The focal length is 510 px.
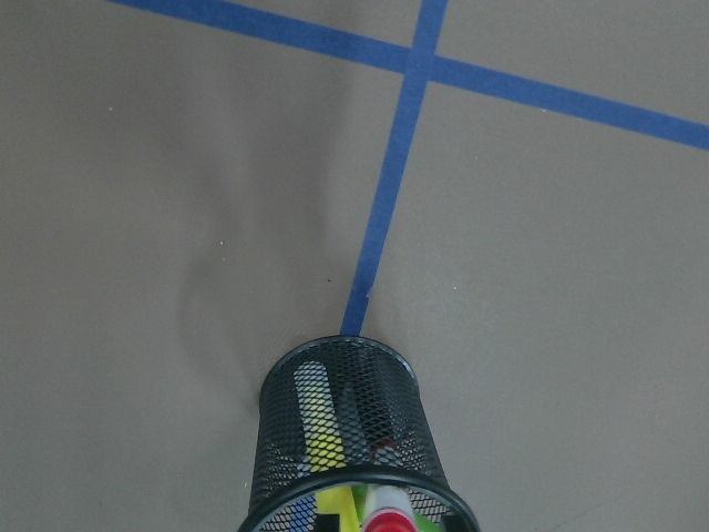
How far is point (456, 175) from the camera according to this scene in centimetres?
22.6

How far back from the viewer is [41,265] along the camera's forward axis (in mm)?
224

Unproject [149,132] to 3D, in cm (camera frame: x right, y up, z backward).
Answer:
(-8.3, 5.5, -20.8)

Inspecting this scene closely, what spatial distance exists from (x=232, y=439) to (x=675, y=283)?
0.787 ft

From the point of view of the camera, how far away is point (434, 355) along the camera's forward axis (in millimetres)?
261

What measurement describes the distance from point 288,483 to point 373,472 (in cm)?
2.8

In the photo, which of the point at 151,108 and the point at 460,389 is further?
the point at 460,389

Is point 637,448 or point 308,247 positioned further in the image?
point 637,448

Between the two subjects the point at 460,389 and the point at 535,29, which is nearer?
the point at 535,29

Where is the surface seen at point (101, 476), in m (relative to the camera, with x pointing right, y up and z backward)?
(-0.133, -0.109, -0.270)

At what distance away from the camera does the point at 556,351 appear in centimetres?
26.7

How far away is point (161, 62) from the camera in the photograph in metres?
0.198

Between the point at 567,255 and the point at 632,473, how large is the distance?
0.155 metres

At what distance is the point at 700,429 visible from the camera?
29.7 cm

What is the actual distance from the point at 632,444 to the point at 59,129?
1.091 ft

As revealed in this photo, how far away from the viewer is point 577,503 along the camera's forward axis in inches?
12.22

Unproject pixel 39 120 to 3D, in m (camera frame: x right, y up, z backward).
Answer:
(-0.124, 0.058, -0.202)

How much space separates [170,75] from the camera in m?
0.201

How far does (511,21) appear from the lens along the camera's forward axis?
20.4 cm

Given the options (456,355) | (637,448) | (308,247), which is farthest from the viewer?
(637,448)

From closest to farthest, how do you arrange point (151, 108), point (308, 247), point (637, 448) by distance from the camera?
point (151, 108) → point (308, 247) → point (637, 448)

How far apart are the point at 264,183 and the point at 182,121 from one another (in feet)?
0.133

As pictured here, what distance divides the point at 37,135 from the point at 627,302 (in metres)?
0.279
